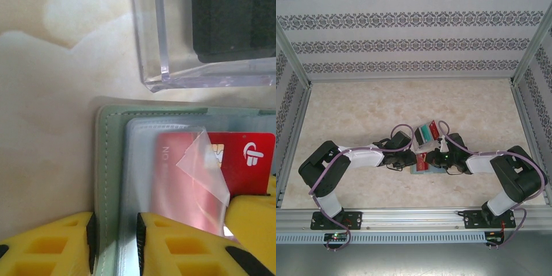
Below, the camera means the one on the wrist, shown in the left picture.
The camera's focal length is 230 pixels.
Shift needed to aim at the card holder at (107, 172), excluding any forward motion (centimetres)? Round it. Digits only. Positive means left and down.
0, -2
